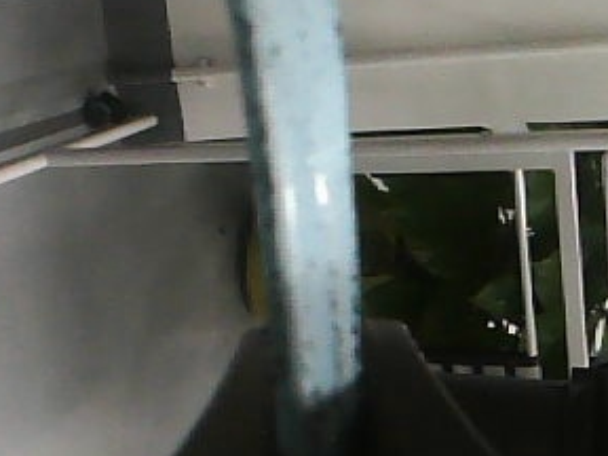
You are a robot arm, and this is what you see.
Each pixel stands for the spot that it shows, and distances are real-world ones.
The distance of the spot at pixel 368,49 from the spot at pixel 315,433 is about 1.5 meters.
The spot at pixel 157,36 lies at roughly 1.6 meters from the camera.
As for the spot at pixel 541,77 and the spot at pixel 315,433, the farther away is the spot at pixel 541,77.
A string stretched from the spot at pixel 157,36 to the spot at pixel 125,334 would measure 0.5 meters.
